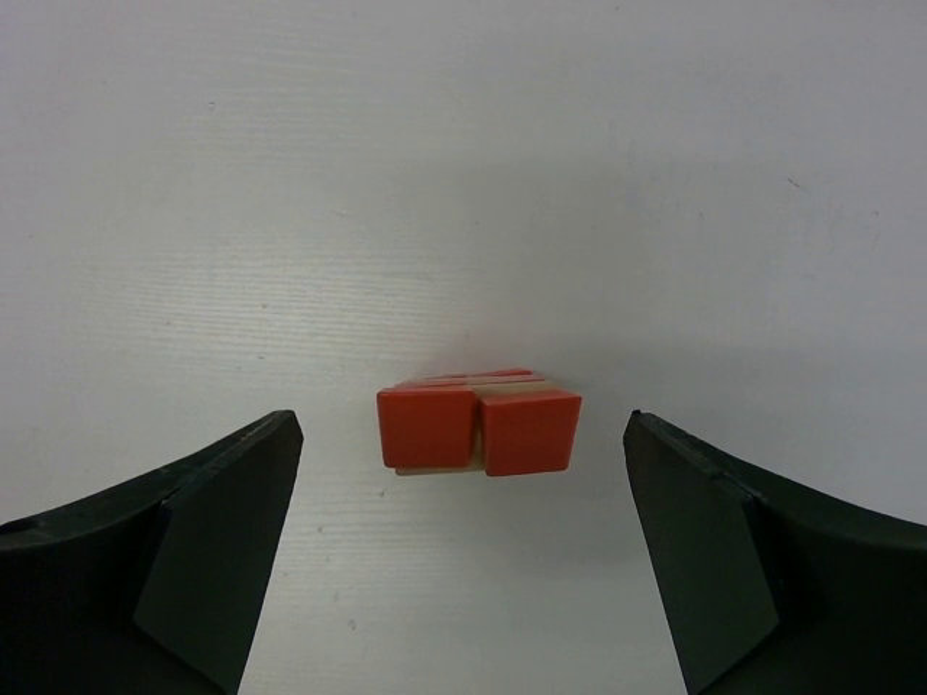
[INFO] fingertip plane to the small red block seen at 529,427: 0.016m
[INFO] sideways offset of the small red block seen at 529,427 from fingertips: 0.022m to the right
